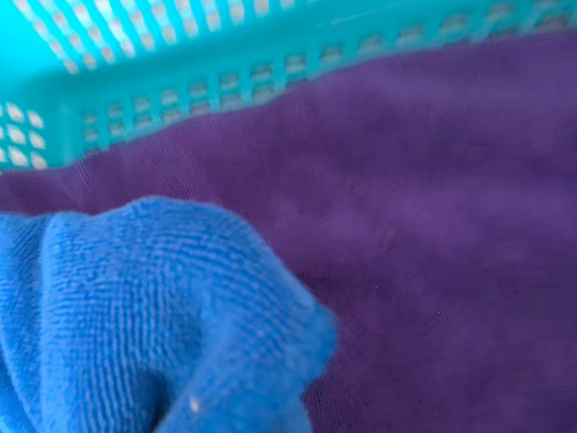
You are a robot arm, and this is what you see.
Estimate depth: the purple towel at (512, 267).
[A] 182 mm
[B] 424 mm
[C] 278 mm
[A]
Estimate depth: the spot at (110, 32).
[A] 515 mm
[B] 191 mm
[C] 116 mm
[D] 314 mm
[B]
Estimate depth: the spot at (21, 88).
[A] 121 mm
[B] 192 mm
[B]
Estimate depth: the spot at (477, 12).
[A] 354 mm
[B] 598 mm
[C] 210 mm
[C]
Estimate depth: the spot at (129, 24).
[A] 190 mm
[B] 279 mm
[A]
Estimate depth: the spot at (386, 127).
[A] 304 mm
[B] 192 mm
[B]
